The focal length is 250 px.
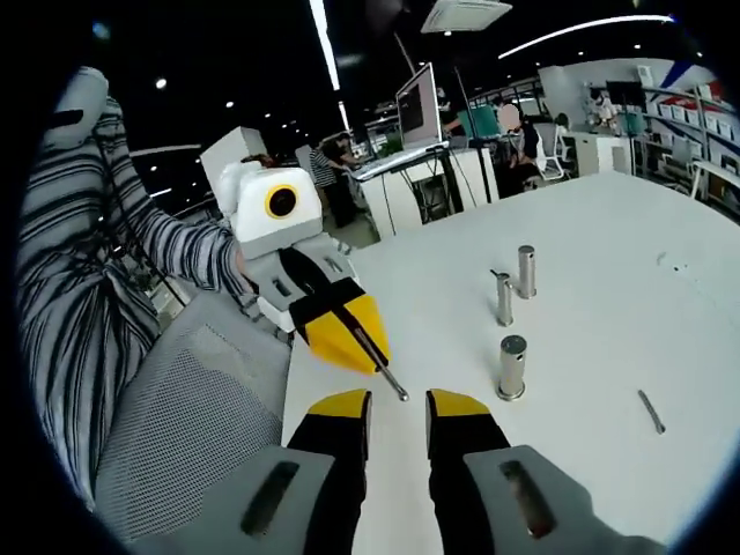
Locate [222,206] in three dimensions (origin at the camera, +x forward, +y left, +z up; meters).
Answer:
(0.162, 0.134, 0.063)

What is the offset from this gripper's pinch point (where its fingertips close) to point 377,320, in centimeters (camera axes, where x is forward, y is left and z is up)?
(2.8, 0.9, 3.8)

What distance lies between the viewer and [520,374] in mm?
158

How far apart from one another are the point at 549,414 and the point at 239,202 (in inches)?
11.67

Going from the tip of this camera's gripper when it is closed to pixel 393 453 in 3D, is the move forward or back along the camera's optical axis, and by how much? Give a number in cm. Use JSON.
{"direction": "forward", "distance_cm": 4.5}

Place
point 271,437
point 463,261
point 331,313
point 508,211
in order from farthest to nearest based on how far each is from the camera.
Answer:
point 508,211 → point 463,261 → point 271,437 → point 331,313

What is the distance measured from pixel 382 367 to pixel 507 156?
8.290 feet

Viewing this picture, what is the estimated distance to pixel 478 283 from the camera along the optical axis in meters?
0.329

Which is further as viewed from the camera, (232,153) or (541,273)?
(232,153)

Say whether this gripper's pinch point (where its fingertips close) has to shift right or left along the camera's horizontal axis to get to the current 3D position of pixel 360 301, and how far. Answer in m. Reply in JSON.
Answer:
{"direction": "left", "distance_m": 0.021}

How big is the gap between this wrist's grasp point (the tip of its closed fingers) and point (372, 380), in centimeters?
13.2

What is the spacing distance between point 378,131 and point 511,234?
4.749 meters

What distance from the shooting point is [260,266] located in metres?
0.176

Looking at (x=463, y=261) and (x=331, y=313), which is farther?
(x=463, y=261)

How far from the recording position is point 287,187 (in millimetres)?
162

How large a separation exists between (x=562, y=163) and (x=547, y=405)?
3.840 metres

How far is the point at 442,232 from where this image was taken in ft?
1.681

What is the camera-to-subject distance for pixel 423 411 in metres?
0.199

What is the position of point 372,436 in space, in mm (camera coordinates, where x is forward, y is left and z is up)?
(191, 11, -140)

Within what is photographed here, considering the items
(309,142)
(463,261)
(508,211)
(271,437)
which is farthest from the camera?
(309,142)

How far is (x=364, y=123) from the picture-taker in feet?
13.384

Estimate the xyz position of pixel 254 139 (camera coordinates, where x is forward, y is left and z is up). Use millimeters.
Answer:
(3539, 2445, 2700)

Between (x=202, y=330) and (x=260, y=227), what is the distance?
19.2 cm

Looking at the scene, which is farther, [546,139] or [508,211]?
[546,139]

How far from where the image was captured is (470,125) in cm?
146.7

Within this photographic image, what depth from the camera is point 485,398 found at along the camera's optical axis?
0.613 ft

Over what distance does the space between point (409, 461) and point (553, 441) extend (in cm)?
11.8
